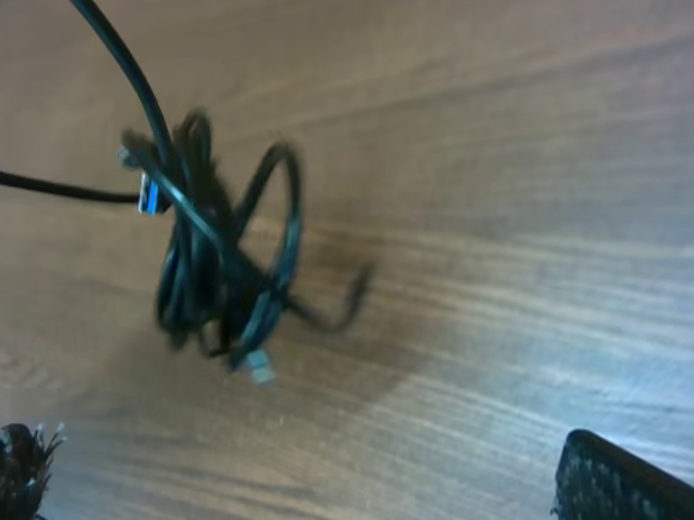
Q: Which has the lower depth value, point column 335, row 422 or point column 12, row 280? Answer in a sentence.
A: Point column 335, row 422 is closer to the camera.
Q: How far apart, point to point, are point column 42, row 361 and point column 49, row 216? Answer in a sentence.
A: My estimate is 16.6 cm.
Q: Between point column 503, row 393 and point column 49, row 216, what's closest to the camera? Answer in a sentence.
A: Point column 503, row 393 sits closer.
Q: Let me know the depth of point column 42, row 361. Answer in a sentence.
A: Its depth is about 46.2 cm.
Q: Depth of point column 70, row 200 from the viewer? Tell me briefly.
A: Depth: 53.1 cm.
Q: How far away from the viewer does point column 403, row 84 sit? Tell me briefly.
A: 36.5 cm, roughly.
